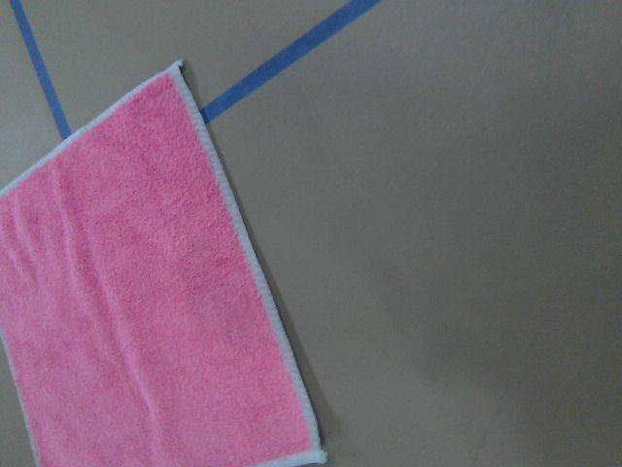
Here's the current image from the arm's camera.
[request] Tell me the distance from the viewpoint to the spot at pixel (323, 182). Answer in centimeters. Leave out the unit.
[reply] 24.1
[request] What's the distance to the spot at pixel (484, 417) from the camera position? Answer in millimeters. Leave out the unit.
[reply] 212
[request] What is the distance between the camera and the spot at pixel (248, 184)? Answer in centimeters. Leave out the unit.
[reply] 26.0
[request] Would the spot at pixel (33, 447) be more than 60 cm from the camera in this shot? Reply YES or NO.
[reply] NO
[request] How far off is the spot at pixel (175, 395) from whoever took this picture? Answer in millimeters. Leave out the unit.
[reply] 279
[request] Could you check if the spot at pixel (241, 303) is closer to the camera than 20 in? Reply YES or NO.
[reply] YES
